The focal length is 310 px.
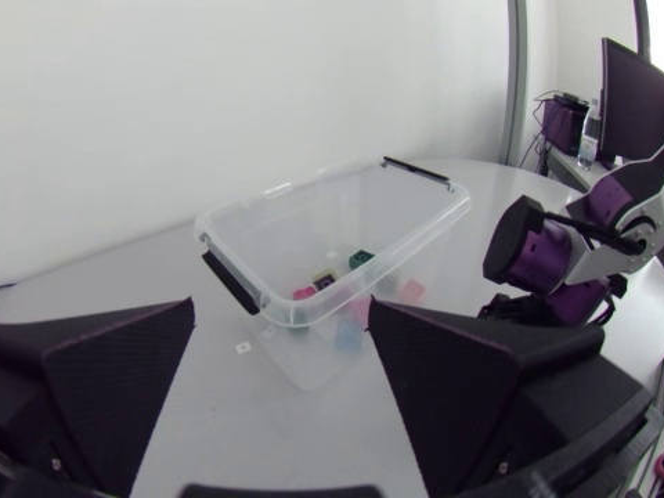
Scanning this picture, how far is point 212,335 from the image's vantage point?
40.1cm

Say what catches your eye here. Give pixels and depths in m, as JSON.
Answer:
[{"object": "container", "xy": [264, 220], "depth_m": 0.375}]

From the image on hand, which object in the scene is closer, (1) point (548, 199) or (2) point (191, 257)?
(2) point (191, 257)

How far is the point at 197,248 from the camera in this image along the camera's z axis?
56.6 centimetres

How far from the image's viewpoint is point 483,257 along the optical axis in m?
0.532

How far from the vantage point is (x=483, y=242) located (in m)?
0.568

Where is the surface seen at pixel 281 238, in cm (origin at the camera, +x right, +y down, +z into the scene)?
(-6.5, -1.3, 40.1)

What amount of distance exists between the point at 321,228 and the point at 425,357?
379 millimetres

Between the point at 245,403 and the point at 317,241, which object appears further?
the point at 317,241

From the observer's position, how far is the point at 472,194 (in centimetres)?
73.7

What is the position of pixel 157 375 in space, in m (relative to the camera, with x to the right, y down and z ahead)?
(-0.046, 0.036, 0.071)

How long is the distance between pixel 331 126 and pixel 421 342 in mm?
740

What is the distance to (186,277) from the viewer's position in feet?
1.631

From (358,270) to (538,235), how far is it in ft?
0.463

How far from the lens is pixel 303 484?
247mm

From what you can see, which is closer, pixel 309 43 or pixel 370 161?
pixel 370 161

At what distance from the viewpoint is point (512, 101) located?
31.91 inches

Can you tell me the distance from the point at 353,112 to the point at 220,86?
1.168ft
